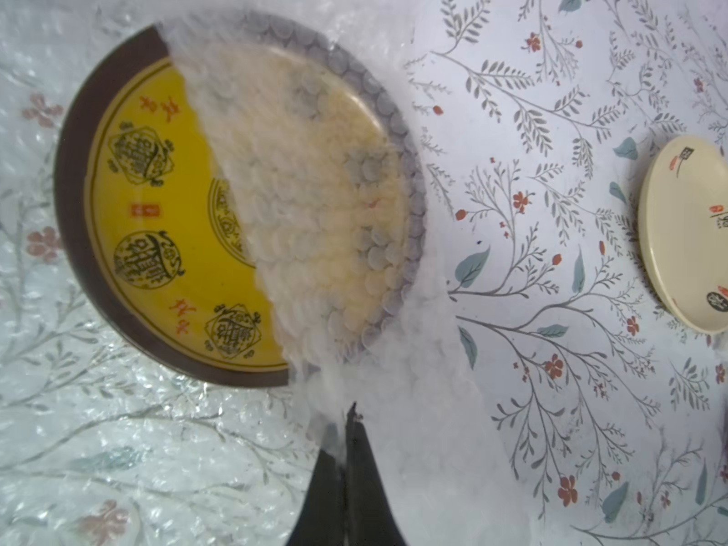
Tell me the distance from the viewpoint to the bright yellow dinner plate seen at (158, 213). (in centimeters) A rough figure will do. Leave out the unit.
12
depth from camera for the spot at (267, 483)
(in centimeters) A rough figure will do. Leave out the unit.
14
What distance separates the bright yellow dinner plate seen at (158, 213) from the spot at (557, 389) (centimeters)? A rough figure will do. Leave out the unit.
26
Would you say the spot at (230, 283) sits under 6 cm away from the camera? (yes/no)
No
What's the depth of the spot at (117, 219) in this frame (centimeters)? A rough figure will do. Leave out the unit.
11
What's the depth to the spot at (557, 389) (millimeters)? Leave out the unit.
217
